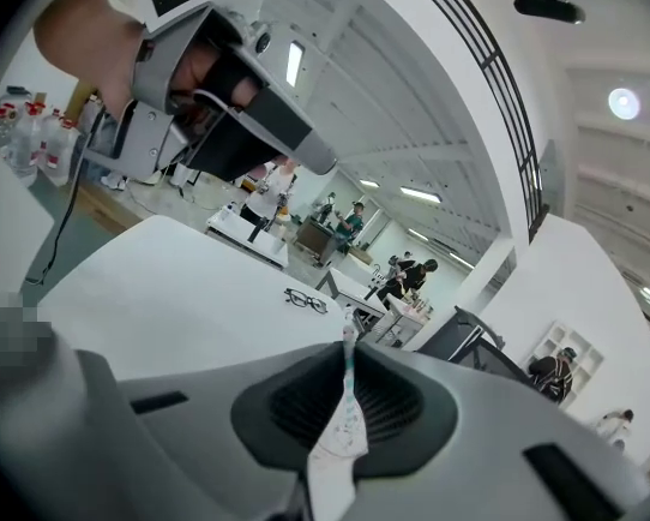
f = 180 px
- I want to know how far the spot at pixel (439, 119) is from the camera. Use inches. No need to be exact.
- 62 inches
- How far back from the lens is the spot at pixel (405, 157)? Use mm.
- 2690 millimeters
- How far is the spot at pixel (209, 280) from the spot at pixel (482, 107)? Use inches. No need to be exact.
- 89 inches
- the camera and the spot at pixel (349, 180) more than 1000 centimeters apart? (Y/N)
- N
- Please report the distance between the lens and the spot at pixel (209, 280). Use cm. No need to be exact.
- 36 centimeters
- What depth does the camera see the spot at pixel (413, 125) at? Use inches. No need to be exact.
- 80 inches
